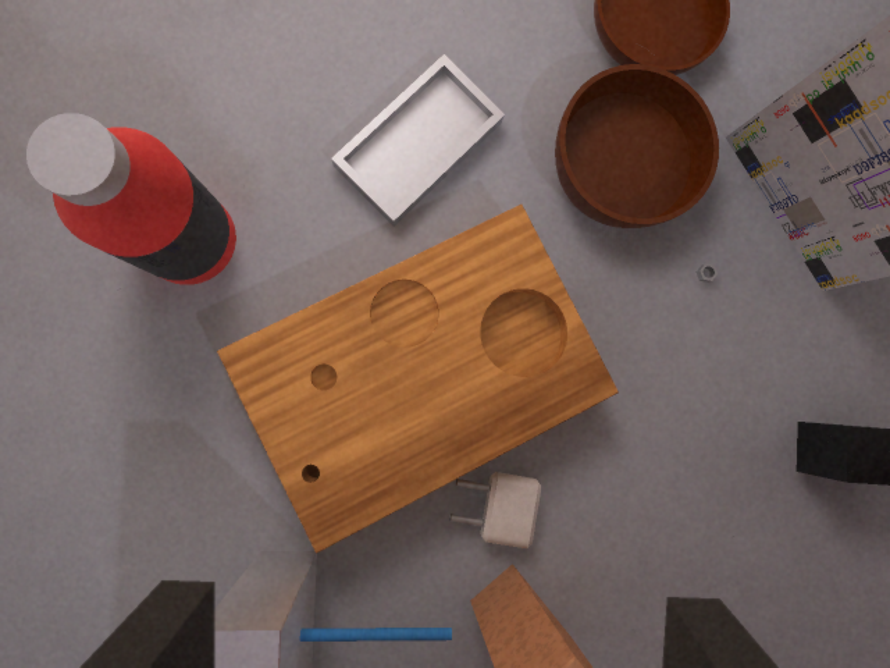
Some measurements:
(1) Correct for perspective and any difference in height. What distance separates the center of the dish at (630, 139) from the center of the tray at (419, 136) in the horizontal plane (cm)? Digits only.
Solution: 12.2
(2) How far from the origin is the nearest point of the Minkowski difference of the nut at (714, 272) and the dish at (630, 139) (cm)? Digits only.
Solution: 3.5
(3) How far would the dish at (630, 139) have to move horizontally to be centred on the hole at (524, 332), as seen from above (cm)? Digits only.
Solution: 12.5
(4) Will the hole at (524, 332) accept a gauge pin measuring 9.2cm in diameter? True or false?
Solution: False.
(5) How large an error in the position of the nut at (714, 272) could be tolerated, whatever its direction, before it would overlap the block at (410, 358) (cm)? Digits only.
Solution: 8.6
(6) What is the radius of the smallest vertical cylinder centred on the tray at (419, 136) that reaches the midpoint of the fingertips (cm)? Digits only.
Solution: 19.0
